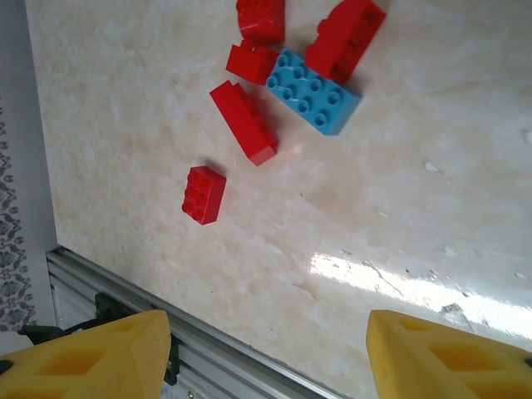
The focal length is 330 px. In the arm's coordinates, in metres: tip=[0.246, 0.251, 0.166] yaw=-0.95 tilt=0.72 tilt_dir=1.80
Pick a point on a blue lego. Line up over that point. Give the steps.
Blue lego: pixel (322, 101)
Spot straight below the gripper: (416, 220)
Gap right in the picture ≈ -0.061 m
Gap up in the picture ≈ 0.077 m
Picture right, in the arm's axes = (cos(yaw), sin(yaw)) = (cos(-0.95), sin(-0.95)) = (0.582, -0.813)
Picture up, in the arm's axes = (-sin(yaw), cos(yaw)) = (0.813, 0.582)
Move = gap right × picture right + gap up × picture up = -0.061 × (0.582, -0.813) + 0.077 × (0.813, 0.582) = (0.027, 0.094) m
New position = tip + move = (0.246, 0.251) + (0.027, 0.094) = (0.273, 0.345) m
Distance to move = √(0.027² + 0.094²) = 0.098 m
Lined up before moving (within 0.02 m)? 0.098 ≥ 0.02, so no
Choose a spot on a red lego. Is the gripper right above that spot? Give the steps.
Red lego: pixel (346, 33)
Spot straight below the gripper: (416, 220)
Gap right in the picture ≈ -0.039 m
Gap up in the picture ≈ 0.113 m
Picture right, in the arm's axes = (cos(yaw), sin(yaw)) = (cos(-0.95), sin(-0.95)) = (0.582, -0.813)
Picture up, in the arm's axes = (-sin(yaw), cos(yaw)) = (0.813, 0.582)
Move = gap right × picture right + gap up × picture up = -0.039 × (0.582, -0.813) + 0.113 × (0.813, 0.582) = (0.069, 0.097) m
New position = tip + move = (0.246, 0.251) + (0.069, 0.097) = (0.315, 0.348) m
Distance to move = √(0.069² + 0.097²) = 0.119 m
Lined up (within 0.02 m)? 0.119 ≥ 0.02, so no
